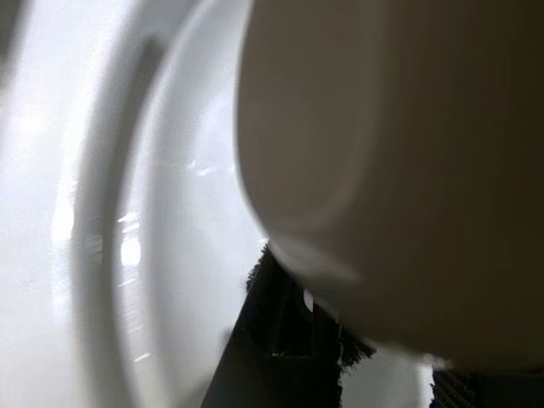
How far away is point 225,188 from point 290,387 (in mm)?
315

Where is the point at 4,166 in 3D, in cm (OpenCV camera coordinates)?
(-12.0, -1.7, 27.7)

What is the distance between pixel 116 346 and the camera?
11.85 inches

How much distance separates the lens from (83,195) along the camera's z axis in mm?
278

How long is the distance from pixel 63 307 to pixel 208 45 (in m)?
0.170

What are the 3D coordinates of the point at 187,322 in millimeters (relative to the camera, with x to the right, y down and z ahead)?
(-49, 69, 353)

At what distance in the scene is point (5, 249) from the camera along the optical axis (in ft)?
0.895

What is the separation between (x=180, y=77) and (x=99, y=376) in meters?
0.167

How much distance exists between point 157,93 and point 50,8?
7.1 centimetres

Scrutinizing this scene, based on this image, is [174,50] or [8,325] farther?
[174,50]

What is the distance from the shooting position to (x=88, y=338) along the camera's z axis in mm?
281

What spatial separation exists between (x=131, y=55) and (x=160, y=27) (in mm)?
27

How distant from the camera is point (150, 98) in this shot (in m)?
0.329

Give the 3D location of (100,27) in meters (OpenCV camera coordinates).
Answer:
(-0.077, -0.081, 0.279)

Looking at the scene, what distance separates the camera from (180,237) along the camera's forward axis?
363 millimetres

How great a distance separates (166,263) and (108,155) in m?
0.082

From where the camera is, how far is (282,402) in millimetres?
79

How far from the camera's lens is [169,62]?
0.336 metres

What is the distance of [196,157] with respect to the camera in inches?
14.62
